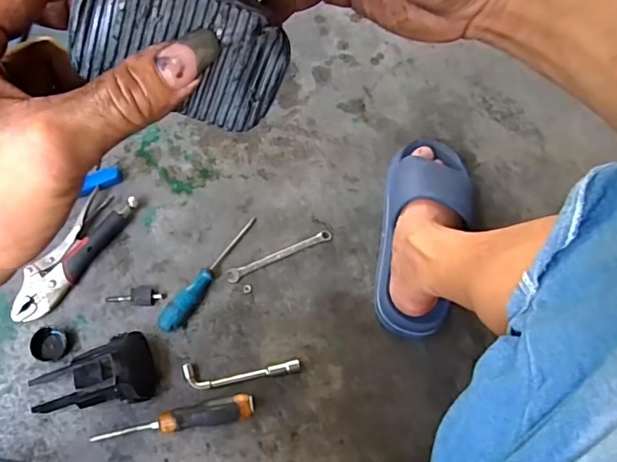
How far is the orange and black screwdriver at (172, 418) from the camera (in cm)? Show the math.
Edge pixels: (90, 441), (254, 404)
Real span across the view ~ 20.2 cm
Span in pixels = sqrt((254 - 90)**2 + (441 - 404)**2) = 168 px
Focal length ~ 510 px
Distance from the camera = focal length * real span / span in pixels = 510 * 20.2 / 168 = 61.3 cm
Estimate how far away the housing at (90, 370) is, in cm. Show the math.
Edge pixels: (28, 384), (154, 363)
Real span across the view ~ 15.5 cm
Span in pixels = sqrt((154 - 28)**2 + (384 - 363)**2) = 128 px
Distance from the camera = focal length * real span / span in pixels = 510 * 15.5 / 128 = 61.8 cm
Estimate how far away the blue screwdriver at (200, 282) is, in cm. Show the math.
Edge pixels: (254, 217), (163, 331)
Real span across the view ~ 19.9 cm
Span in pixels = sqrt((254 - 163)**2 + (331 - 217)**2) = 146 px
Distance from the camera = focal length * real span / span in pixels = 510 * 19.9 / 146 = 69.5 cm
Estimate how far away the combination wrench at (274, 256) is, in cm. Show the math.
Edge pixels: (227, 278), (329, 232)
Real span across the view ~ 15.8 cm
Span in pixels = sqrt((329 - 227)**2 + (278 - 232)**2) = 112 px
Distance from the camera = focal length * real span / span in pixels = 510 * 15.8 / 112 = 71.9 cm
